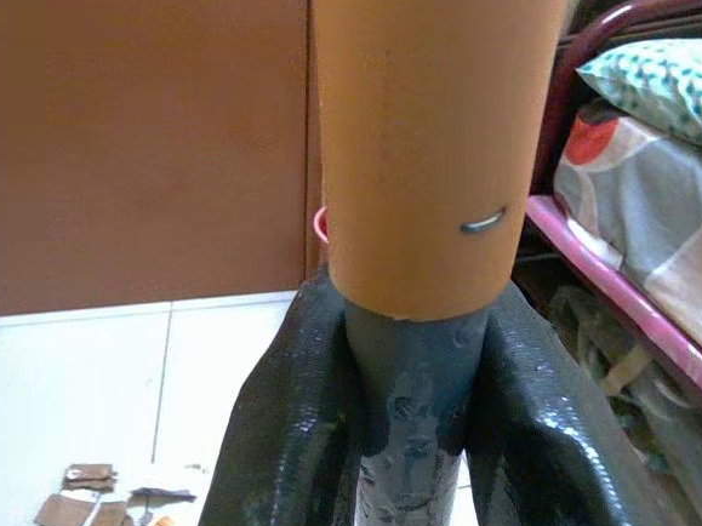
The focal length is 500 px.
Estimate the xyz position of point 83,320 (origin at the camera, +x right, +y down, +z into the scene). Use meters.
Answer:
(-0.639, 0.137, 1.184)

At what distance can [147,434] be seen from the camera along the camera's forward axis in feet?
3.123

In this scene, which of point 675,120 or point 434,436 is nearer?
point 434,436

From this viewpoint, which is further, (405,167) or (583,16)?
(583,16)

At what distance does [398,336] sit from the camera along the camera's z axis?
0.205 feet

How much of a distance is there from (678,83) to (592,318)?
46.9 cm

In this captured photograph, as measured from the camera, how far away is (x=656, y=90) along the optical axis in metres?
0.808

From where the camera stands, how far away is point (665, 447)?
33.37 inches

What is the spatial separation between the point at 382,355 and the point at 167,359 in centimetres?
113.0

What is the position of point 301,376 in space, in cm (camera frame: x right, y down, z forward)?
(-0.6, 1.4, 6.2)

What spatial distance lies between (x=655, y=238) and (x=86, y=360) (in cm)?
114.9

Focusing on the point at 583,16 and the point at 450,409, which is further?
the point at 583,16

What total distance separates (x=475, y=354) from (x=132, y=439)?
3.368 ft

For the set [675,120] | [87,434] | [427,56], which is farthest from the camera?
[87,434]

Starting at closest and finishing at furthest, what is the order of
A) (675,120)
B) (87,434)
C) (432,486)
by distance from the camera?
(432,486)
(675,120)
(87,434)

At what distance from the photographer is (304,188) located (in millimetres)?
1141

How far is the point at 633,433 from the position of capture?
0.912 m

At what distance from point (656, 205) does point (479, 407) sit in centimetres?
89.6

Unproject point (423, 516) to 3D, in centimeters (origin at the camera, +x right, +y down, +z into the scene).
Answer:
(1.3, 4.5, 8.7)

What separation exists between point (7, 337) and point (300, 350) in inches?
52.17

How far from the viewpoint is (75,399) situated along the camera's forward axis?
1008 mm

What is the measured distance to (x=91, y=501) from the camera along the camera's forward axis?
847mm

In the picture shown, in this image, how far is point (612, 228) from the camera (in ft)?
2.926
